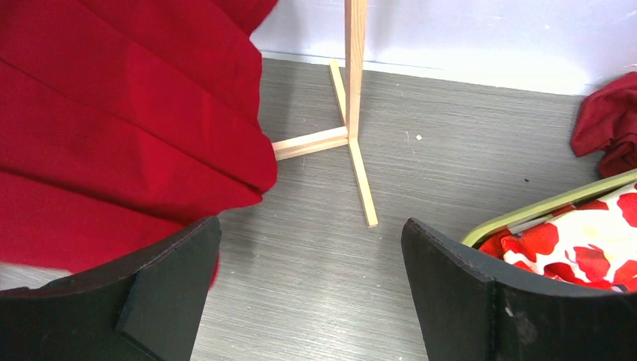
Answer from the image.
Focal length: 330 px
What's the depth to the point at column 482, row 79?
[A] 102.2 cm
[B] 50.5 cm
B
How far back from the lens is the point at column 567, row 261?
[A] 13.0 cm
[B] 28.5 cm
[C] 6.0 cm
B
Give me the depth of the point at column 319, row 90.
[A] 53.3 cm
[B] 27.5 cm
A
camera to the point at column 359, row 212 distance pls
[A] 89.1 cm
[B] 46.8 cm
B
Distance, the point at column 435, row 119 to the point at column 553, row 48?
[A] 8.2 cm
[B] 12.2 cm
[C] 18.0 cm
C
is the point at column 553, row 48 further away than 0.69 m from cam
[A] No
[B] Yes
A
